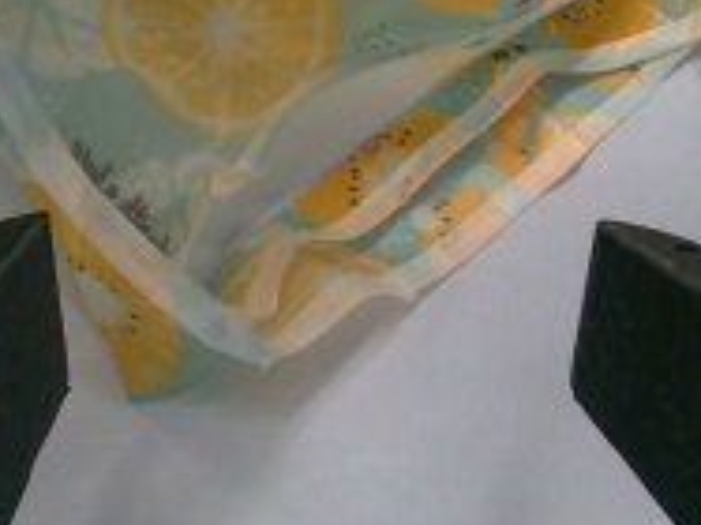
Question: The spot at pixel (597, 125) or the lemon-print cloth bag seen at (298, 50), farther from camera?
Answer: The spot at pixel (597, 125)

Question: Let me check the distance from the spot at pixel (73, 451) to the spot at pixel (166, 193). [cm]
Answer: 5.9 cm

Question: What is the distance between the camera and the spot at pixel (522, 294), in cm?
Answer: 20.0 cm

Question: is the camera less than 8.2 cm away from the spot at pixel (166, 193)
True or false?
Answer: False

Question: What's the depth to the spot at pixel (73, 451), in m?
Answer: 0.150 m

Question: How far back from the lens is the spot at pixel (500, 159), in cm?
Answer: 21.4 cm

